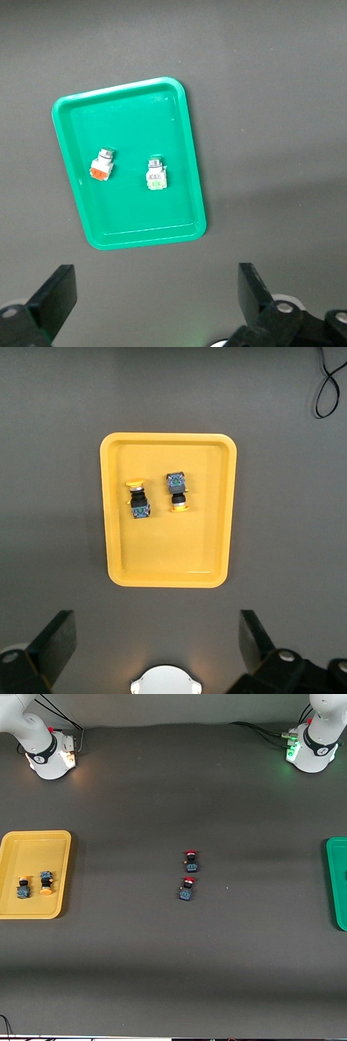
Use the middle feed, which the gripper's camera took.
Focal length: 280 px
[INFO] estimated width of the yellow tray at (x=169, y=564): 267 mm
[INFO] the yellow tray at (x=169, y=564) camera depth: 645 mm
